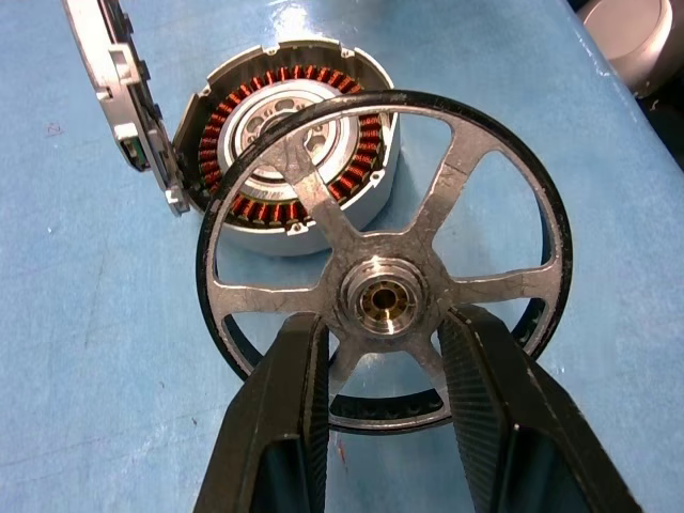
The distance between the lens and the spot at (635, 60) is 35.3 cm.
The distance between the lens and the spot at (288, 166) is 8.4 cm.
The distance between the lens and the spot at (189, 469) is 15.8 cm.
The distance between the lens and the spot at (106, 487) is 16.0 cm.
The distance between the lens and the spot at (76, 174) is 21.8 cm.
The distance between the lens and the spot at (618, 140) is 18.7 cm.
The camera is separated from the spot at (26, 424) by 17.3 cm.
